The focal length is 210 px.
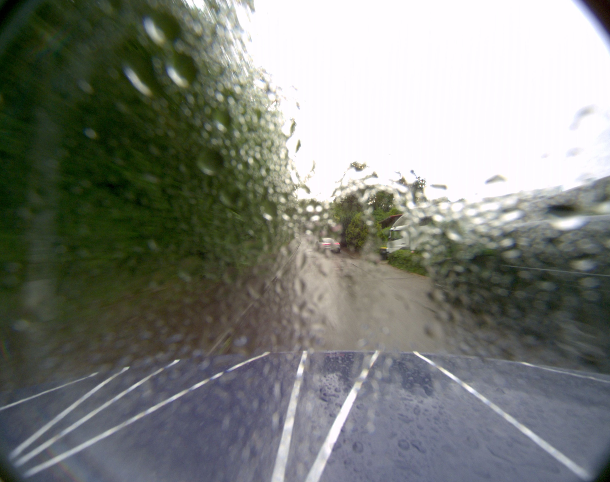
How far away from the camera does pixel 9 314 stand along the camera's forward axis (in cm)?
242

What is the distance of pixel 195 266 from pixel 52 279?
3496 millimetres

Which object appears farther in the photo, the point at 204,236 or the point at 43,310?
the point at 204,236

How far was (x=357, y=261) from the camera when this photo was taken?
18461 millimetres

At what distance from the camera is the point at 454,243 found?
895 cm

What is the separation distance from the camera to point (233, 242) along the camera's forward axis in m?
7.53

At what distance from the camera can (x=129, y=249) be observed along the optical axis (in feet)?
12.1

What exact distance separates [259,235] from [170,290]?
7.37 meters

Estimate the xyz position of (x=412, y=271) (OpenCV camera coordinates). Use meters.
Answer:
(5.14, 1.46, 10.19)

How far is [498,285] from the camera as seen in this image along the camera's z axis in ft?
11.8

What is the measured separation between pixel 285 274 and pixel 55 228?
8.34 meters

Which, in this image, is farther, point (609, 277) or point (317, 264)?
point (317, 264)

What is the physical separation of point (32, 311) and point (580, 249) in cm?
679

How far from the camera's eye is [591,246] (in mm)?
2589

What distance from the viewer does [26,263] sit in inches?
85.9

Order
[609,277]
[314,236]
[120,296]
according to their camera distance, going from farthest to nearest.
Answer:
1. [314,236]
2. [120,296]
3. [609,277]

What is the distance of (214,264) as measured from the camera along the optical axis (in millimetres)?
7197

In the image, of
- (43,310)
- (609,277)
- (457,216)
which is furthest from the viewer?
(457,216)

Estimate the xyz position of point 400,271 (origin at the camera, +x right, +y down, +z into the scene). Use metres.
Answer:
(5.09, 1.63, 11.32)

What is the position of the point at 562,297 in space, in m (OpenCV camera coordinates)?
(3.29, 0.72, 2.71)

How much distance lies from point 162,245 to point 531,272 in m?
6.72

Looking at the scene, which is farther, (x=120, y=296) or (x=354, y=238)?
(x=354, y=238)

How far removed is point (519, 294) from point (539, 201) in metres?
9.66
